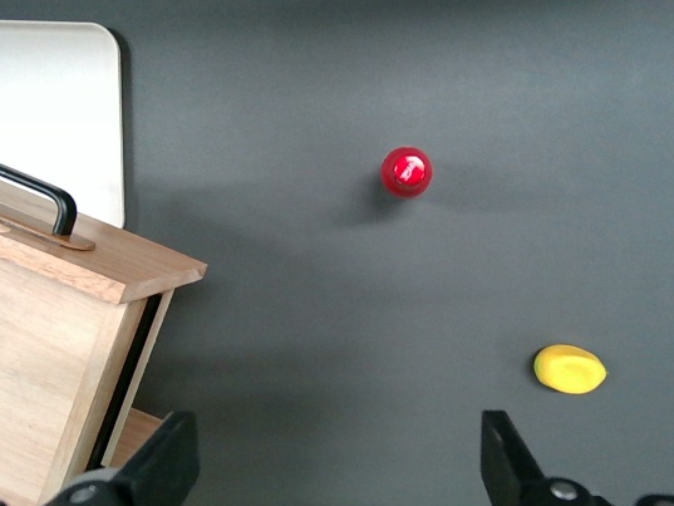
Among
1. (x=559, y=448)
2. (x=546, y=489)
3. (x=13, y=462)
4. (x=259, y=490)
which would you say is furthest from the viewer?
(x=259, y=490)

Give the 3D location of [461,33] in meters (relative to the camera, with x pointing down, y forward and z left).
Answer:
(-0.261, 0.565, -0.148)

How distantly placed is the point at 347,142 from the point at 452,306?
9.62 inches

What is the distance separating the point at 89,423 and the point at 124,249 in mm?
139

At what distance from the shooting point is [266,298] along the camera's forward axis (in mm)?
628

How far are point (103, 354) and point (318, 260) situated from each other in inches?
11.74

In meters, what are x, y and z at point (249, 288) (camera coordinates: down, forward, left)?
(0.045, 0.628, 0.112)

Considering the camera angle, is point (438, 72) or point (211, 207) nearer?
point (438, 72)

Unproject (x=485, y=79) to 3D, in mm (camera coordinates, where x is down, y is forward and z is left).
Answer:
(-208, 569, -178)

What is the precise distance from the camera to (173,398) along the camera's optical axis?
657mm

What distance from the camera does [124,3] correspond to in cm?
59.5

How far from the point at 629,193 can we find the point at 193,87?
55.0cm

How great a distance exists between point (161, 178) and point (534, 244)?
1.554 feet

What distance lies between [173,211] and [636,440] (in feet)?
2.200

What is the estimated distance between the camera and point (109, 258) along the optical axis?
1.219 ft

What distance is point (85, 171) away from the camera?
2.048ft

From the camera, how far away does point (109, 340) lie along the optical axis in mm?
363

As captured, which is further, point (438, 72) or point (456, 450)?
point (456, 450)

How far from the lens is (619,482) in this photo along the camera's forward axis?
2.026 ft

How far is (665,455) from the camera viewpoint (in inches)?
23.92

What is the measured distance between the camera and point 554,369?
1.868 feet

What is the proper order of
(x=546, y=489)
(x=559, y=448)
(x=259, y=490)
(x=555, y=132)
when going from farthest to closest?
1. (x=259, y=490)
2. (x=559, y=448)
3. (x=555, y=132)
4. (x=546, y=489)
